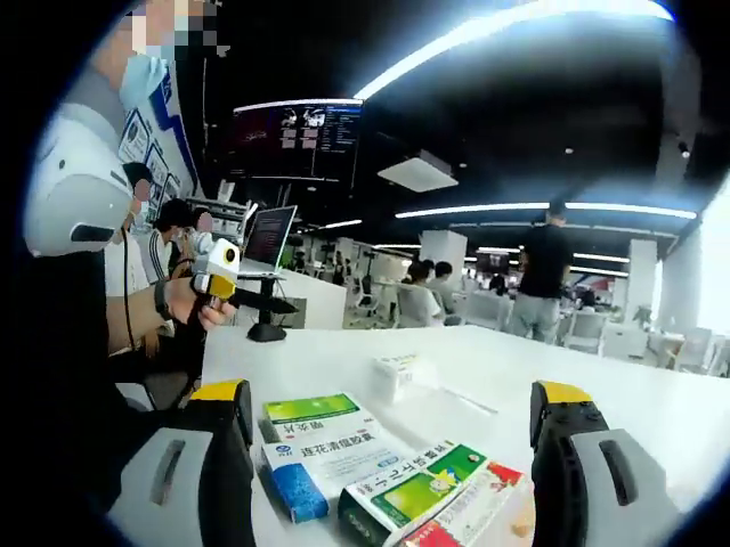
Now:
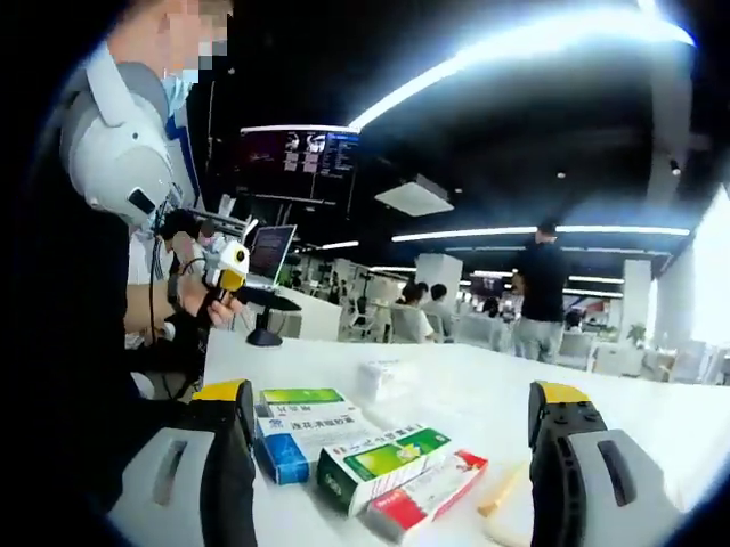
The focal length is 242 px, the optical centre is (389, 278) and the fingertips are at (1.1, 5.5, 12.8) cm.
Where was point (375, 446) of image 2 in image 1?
[404, 477]
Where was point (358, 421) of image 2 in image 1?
[378, 437]
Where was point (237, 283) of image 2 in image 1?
[227, 289]
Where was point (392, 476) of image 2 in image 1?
[427, 512]
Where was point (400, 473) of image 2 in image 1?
[435, 507]
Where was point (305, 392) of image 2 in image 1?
[314, 403]
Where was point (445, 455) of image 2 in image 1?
[477, 473]
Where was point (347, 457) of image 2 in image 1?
[374, 497]
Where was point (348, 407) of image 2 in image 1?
[364, 419]
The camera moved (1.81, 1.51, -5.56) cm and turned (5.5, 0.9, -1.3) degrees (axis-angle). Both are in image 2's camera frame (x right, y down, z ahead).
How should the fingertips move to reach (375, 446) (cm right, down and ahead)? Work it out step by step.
Same point in image 1: (404, 477)
Lens distortion: too large to triangulate
Depth: about 17.6 cm
Right of the camera: about -1.2 cm
Down from the camera: about 14.9 cm
From the fingertips = (right, down, depth) - fingertips = (-1.2, 14.9, 17.6) - (1.1, 5.5, 12.8) = (-2.3, 9.4, 4.8) cm
If I closed now, would that point be between the fingertips? no
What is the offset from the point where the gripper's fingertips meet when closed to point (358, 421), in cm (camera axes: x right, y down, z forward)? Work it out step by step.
Same point in image 1: (378, 437)
Lens distortion: too large to triangulate
Depth: about 25.8 cm
Right of the camera: about -3.8 cm
Down from the camera: about 17.6 cm
From the fingertips = (right, down, depth) - fingertips = (-3.8, 17.6, 25.8) - (1.1, 5.5, 12.8) = (-4.9, 12.1, 13.0) cm
If I closed now, would that point be between the fingertips? no
